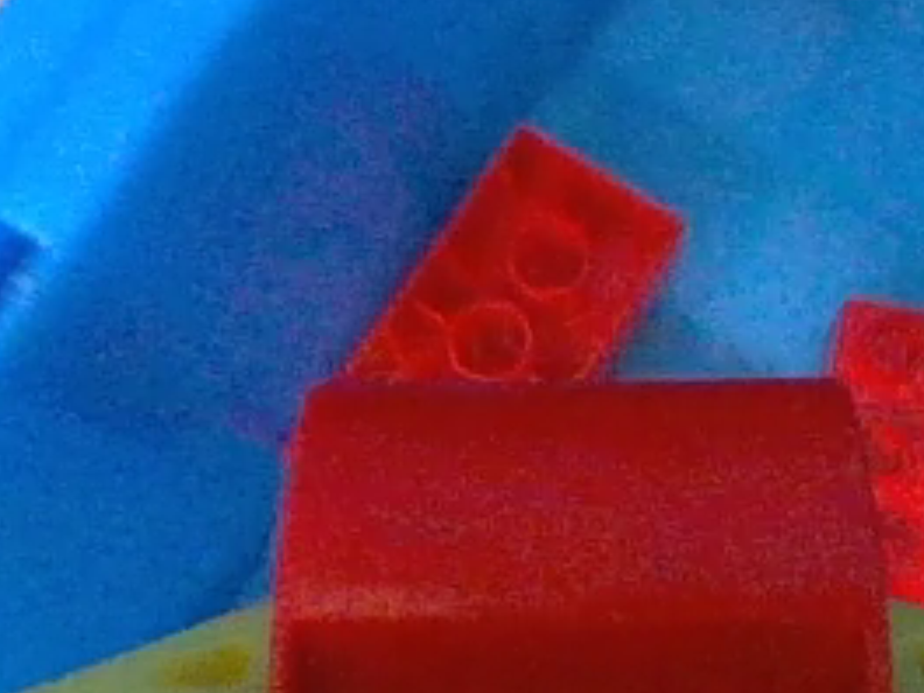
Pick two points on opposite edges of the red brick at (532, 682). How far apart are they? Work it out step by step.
Physical span ≈ 3.2 cm
Endpoints: (271, 682), (890, 682)
Span in pixels = 890 − 271 = 619 px
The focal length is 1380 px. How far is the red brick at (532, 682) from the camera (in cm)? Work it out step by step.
Depth = focal length × physical span / span in pixels = 1380 × 3.2 / 619 = 7.1 cm
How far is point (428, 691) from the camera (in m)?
0.070
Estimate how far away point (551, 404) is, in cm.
7.9
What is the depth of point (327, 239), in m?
0.183
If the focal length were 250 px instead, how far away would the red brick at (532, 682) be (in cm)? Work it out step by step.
Depth = focal length × physical span / span in pixels = 250 × 3.2 / 619 = 1.3 cm
